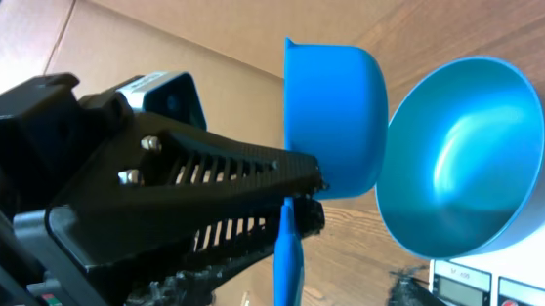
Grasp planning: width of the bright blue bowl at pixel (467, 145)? 0.158 metres
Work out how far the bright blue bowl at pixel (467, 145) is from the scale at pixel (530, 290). 0.139 metres
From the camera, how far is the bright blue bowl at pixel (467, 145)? 0.315 metres
